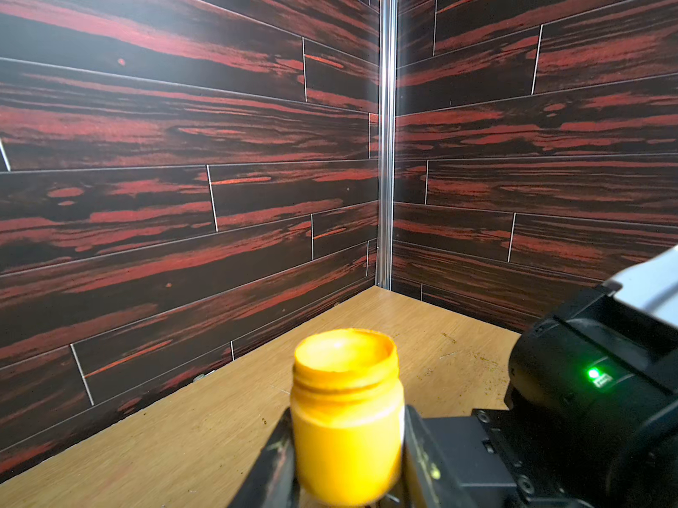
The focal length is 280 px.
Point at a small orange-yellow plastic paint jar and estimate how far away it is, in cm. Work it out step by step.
Location: (347, 404)
Endpoints: (292, 417), (403, 417)
Apparent size = 403 - 292 = 111 px
Physical size ≈ 2.9 cm
Depth = focal length · physical size / apparent size = 280 · 2.9 / 111 = 7.3 cm
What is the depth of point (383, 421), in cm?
7.0
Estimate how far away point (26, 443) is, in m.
0.390
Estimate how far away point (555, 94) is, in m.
0.547
